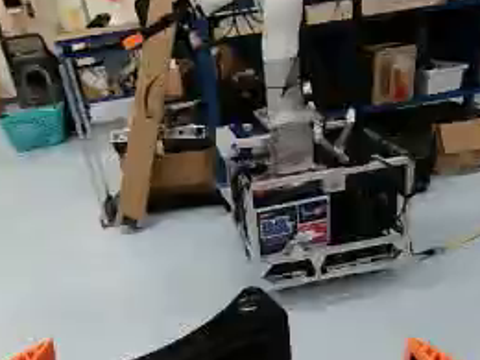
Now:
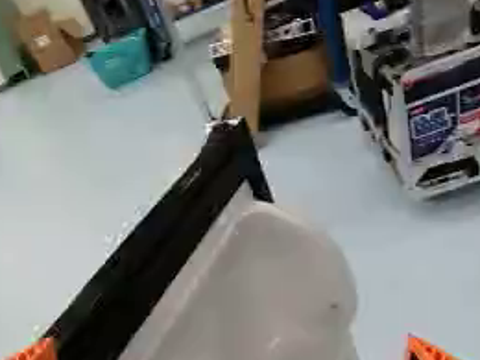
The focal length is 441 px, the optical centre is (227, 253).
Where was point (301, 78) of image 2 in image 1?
[191, 173]
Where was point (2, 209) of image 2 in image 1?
out of view
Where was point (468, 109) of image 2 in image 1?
[305, 221]
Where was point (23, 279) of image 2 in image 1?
out of view
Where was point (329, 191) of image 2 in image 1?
[196, 275]
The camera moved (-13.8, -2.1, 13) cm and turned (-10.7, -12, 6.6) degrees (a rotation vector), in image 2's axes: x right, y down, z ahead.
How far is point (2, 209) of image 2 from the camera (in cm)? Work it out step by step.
In image 1: out of view, so can't triangulate
Depth ≈ 265.3 cm
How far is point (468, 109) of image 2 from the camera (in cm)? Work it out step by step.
In image 1: (305, 221)
Lens distortion: small
With the camera's turn undone = (305, 221) rotated by (10.7, 12, -6.6) degrees = (400, 116)
Parallax in x = 400 - 468 = -68 px
Pixels from centre = 400 - 227 = 173 px
Depth = (focal length · move right - pixels from centre · move ahead) / parallax = (441 · (-13.8) - 173 · 13) / (-68) = (-6085.8 - 2249) / (-68) = -8334.8 / (-68) = 122.6 cm
